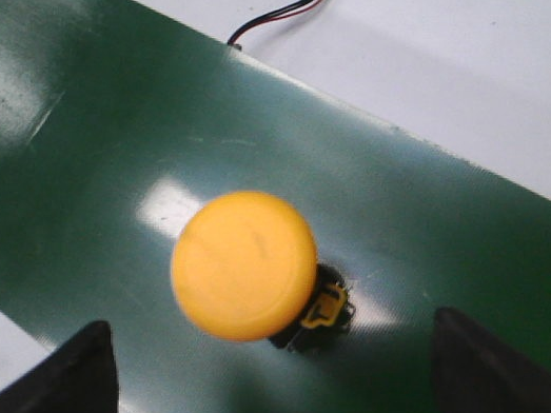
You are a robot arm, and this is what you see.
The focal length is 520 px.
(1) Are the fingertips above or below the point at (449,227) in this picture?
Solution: Below
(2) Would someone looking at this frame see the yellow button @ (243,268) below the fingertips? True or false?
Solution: False
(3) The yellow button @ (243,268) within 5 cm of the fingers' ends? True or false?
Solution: True
